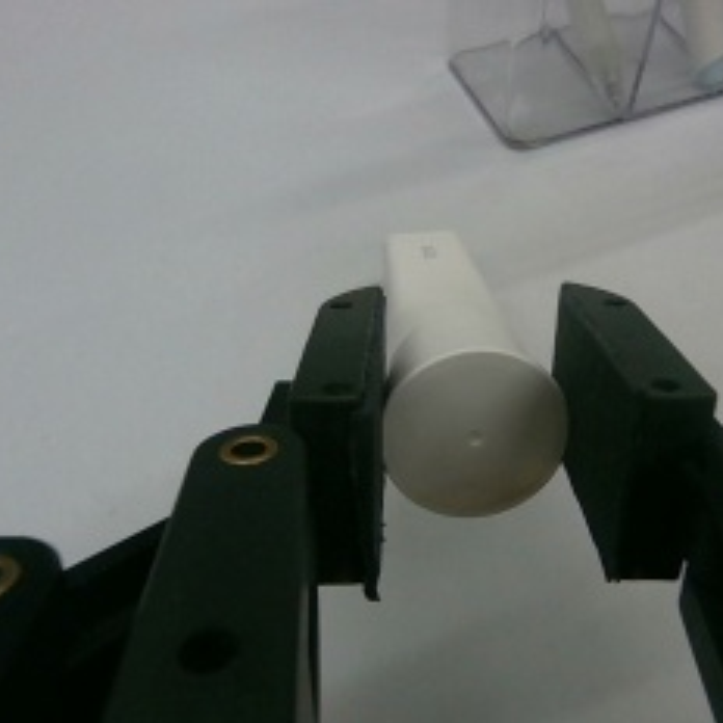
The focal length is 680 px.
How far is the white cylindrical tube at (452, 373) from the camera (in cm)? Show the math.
Actual size ≈ 2.3 cm
Edge pixels: (387, 373), (546, 373)
Apparent size = 546 − 387 = 159 px
Depth = focal length × actual size ÷ apparent size = 680 × 2.3 ÷ 159 = 9.8 cm
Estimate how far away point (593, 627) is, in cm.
14.2
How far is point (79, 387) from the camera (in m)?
0.18
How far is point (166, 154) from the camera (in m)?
0.23
